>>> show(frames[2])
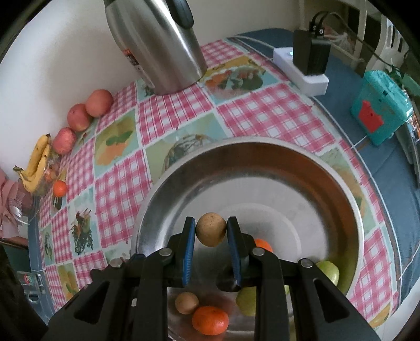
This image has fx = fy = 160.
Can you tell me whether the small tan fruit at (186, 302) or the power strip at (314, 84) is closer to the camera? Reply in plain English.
Closer: the small tan fruit
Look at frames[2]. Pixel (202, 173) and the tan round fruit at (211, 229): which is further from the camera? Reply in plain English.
Pixel (202, 173) lies farther out.
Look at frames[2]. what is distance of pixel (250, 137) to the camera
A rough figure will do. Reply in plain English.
15 cm or so.
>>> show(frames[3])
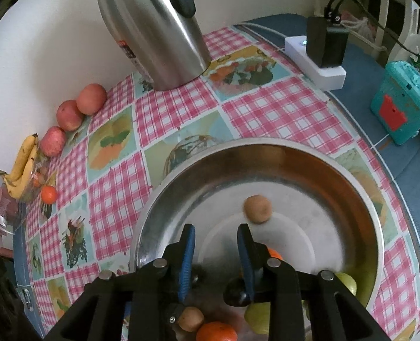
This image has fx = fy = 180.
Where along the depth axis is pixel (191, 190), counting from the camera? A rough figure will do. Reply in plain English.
18 cm from the camera.
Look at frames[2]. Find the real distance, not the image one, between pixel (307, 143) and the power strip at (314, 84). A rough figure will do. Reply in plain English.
approx 10 cm
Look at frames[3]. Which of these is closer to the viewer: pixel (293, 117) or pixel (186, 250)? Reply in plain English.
I'd say pixel (186, 250).
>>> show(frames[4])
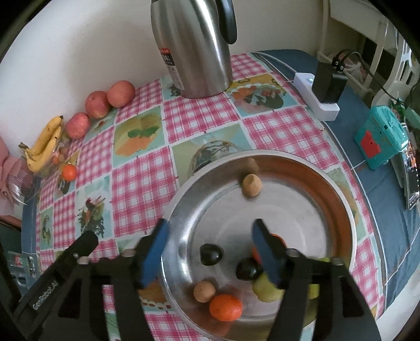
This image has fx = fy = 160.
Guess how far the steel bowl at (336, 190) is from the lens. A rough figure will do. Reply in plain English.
The camera is 15 cm from the steel bowl at (336, 190).
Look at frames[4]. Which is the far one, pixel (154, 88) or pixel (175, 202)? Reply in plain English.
Pixel (154, 88), by depth.
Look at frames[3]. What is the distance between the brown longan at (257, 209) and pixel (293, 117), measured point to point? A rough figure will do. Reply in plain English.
Looks like 12 cm.
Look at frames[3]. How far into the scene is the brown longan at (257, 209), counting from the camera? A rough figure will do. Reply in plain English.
Maybe 16 cm.
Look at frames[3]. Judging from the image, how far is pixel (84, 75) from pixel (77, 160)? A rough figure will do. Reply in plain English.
Close to 21 cm.
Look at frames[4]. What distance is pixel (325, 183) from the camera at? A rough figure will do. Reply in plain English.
About 16 cm from the camera.
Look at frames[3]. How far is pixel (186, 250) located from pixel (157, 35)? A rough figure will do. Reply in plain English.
That's roughly 26 cm.
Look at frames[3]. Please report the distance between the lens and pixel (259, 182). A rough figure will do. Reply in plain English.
Around 17 cm.
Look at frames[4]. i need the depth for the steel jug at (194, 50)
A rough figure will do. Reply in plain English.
I'd say 20 cm.
